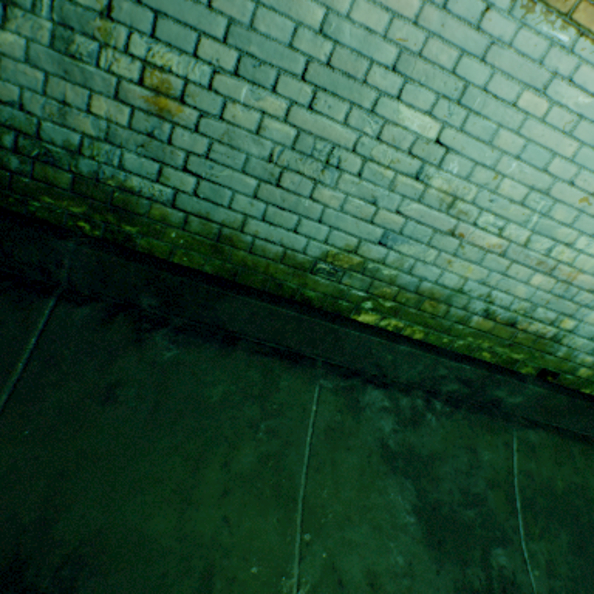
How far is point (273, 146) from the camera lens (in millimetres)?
2098

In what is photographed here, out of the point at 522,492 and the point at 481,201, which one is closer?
the point at 481,201

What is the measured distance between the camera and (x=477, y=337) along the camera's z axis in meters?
2.72

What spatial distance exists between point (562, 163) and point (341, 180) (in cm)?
102

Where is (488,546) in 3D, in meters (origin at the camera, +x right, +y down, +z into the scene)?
(0.97, 1.25, 2.45)

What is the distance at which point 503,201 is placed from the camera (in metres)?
2.22

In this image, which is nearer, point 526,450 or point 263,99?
point 263,99

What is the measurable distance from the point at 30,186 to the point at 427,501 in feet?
7.65

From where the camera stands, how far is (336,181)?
219 cm

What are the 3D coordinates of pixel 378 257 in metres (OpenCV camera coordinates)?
(0.41, -0.20, 2.41)

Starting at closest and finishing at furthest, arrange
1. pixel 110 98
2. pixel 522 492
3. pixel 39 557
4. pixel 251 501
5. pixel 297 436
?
1. pixel 39 557
2. pixel 110 98
3. pixel 251 501
4. pixel 297 436
5. pixel 522 492

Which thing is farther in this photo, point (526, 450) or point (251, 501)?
point (526, 450)

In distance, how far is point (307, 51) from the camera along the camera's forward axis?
187 centimetres

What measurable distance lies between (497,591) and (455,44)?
2456mm

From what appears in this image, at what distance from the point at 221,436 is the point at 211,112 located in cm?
140

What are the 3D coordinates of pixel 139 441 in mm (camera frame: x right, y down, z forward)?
(-630, 590, 2191)

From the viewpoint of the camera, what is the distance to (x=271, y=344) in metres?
2.60

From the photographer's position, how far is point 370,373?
2720 millimetres

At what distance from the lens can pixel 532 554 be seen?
2.51 metres

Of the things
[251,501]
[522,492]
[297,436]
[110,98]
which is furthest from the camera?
[522,492]

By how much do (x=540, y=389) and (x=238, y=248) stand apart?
6.35 feet

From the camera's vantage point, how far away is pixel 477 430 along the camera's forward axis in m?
2.75

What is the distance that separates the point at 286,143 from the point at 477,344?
1.56 meters
